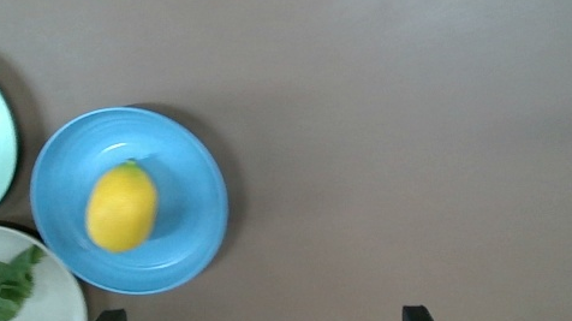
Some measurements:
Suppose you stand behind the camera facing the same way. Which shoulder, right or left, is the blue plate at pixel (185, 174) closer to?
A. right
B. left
B
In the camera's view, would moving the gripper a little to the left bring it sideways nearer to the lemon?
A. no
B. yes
B
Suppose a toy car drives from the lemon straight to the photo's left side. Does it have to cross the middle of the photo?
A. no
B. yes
A
